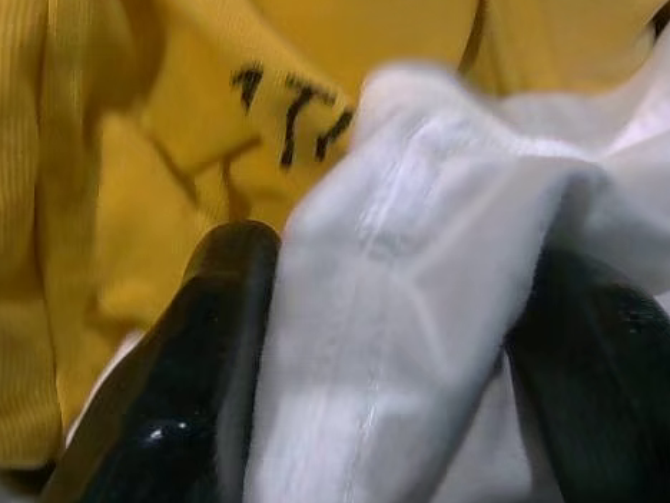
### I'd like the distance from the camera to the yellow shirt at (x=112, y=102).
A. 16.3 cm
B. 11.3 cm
B.

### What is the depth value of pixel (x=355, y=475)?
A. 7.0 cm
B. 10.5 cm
A.

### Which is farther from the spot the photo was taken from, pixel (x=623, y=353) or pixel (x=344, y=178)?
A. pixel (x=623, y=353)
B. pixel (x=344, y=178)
B.

